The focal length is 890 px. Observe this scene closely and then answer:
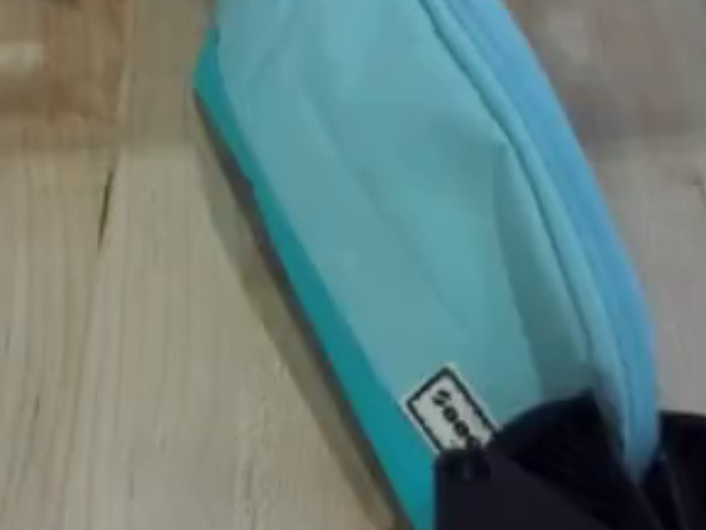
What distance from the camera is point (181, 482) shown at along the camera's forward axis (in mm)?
251

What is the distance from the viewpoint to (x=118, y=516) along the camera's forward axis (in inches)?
9.63

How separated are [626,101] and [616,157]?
28 mm

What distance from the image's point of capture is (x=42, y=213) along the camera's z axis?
29.0 cm

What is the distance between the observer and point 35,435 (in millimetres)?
254

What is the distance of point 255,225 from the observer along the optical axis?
295 mm

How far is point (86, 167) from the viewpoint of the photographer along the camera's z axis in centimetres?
30.0

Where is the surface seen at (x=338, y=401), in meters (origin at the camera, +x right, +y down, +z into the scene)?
(-0.004, 0.041, 0.267)

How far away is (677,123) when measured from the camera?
338 millimetres

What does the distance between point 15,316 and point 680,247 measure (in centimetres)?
22.0

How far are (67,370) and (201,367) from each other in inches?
1.49

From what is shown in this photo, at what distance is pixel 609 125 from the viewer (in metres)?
0.334

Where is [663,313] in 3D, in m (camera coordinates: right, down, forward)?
(0.106, 0.016, 0.295)

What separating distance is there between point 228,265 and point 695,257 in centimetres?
16.2

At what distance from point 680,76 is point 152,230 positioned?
0.694 ft

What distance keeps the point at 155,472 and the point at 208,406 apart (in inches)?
0.95

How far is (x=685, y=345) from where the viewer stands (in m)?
0.290

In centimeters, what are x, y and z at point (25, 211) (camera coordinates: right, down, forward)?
(-10.2, -1.6, 28.9)
